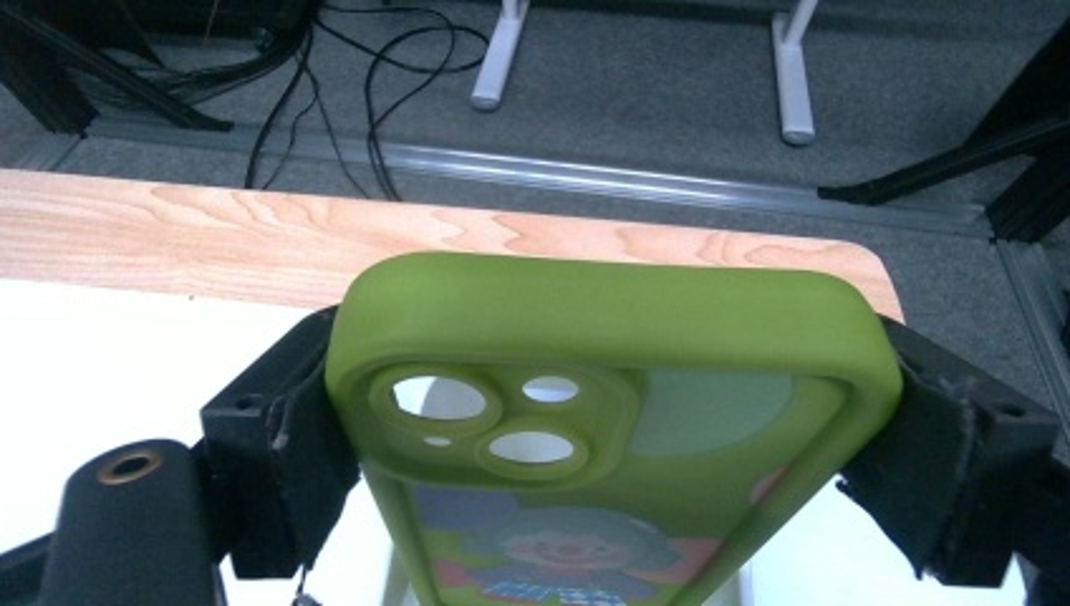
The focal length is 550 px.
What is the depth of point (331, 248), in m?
0.344
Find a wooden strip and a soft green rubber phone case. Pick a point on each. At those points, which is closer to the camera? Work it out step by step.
Wooden strip: pixel (266, 246), depth ≈ 34.5 cm
Soft green rubber phone case: pixel (604, 412), depth ≈ 7.4 cm
Depths: 7.4 < 34.5
Closer to the camera: soft green rubber phone case
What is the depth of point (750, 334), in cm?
6.5
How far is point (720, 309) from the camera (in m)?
0.066
